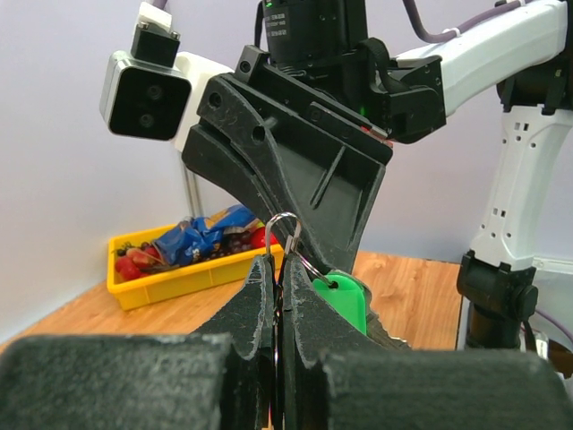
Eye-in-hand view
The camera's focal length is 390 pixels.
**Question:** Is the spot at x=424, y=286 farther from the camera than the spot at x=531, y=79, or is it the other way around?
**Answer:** the spot at x=424, y=286

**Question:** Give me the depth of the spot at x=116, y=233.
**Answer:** roughly 89.9 cm

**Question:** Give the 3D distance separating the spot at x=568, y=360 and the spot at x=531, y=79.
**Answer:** roughly 38.0 cm

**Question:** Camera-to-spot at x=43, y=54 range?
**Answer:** roughly 71.5 cm

